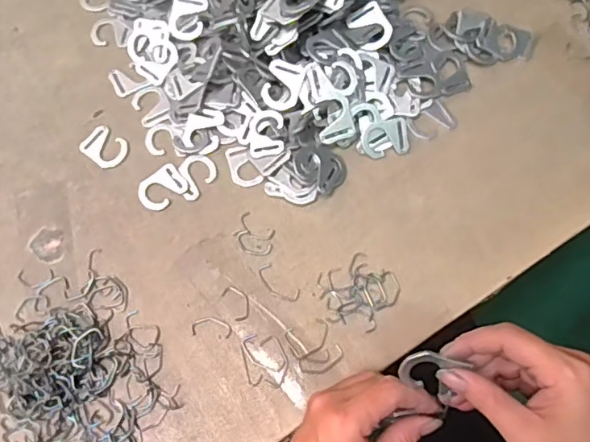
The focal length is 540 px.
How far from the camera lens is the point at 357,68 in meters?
0.520

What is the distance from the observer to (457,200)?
1.653 ft

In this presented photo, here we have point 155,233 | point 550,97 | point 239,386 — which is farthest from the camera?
point 550,97

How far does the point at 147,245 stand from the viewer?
490 millimetres

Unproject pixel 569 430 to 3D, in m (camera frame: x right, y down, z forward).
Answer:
(0.149, 0.114, 0.298)

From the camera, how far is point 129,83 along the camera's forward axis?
548 mm

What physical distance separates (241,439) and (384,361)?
13.2 centimetres

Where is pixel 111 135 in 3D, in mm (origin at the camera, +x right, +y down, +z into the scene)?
(-181, -84, 529)

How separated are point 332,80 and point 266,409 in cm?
30.0

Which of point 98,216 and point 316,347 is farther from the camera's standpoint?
point 98,216

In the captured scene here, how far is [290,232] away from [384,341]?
0.126m

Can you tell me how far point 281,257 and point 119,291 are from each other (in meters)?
0.147

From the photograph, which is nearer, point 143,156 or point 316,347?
point 316,347

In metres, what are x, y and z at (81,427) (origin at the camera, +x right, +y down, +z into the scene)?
(-0.173, 0.168, 0.433)

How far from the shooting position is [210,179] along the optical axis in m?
0.510

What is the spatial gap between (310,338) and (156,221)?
0.579 feet

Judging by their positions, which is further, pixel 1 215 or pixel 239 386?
pixel 1 215

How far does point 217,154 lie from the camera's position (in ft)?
1.698

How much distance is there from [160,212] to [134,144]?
3.12 inches

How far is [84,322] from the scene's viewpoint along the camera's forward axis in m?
0.459

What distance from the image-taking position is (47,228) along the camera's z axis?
49.6 cm

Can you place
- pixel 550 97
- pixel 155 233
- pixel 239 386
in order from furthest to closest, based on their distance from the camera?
pixel 550 97 → pixel 155 233 → pixel 239 386

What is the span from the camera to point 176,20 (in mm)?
539
